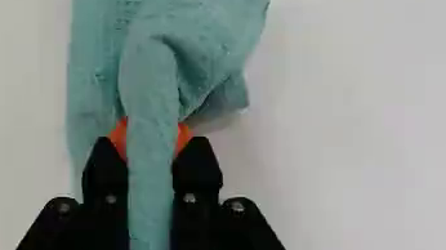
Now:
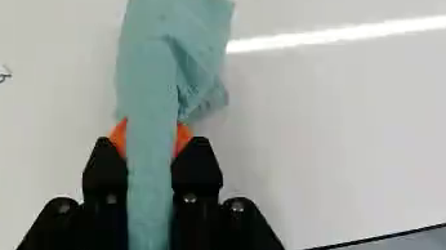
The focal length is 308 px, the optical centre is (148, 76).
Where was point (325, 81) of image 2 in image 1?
hidden
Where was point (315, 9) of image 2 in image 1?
hidden
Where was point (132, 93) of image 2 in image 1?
moved
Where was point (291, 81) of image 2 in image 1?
hidden
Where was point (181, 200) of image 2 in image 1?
on the gripper
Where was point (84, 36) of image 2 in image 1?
out of view
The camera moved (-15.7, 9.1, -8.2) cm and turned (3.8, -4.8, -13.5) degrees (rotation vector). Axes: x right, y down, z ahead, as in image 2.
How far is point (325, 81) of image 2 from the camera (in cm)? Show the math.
Same point in image 1: hidden, so can't triangulate
Depth by eye ≈ 27.3 cm
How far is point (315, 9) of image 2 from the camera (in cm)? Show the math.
Same point in image 1: hidden, so can't triangulate
Depth by eye ≈ 30.0 cm
